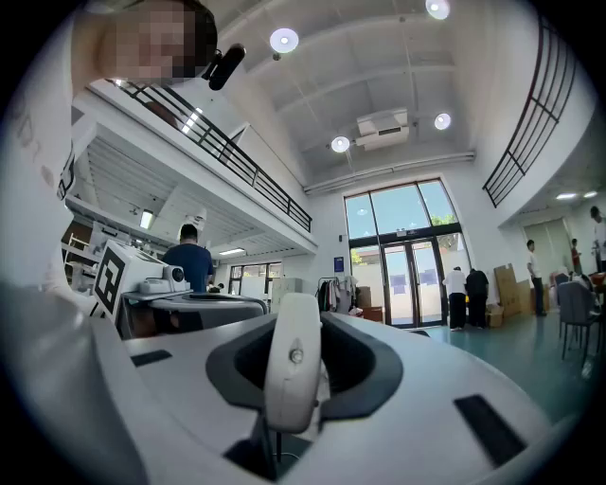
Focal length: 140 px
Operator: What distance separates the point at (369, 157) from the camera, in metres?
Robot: 4.361 m
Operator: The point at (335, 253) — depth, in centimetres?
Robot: 421.6 cm
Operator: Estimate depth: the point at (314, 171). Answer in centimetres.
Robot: 524.5 cm
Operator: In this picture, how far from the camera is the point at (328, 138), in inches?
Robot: 154.8 in
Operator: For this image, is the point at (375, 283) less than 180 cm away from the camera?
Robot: no
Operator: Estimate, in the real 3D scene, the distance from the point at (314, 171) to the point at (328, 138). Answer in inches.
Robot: 57.6 in
